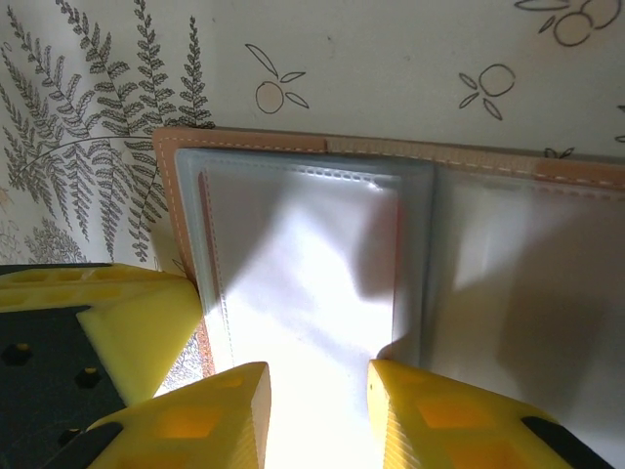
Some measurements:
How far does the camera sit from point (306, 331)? Somewhere near 10.7 centimetres.
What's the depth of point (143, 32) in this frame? I'd estimate 11.0 centimetres.
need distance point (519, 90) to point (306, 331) Somewhere around 7.7 centimetres.
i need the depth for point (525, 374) I'd estimate 8.5 centimetres.
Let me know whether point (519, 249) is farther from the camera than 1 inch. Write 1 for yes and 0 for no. 1
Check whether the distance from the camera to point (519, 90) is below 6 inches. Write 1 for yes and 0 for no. 1
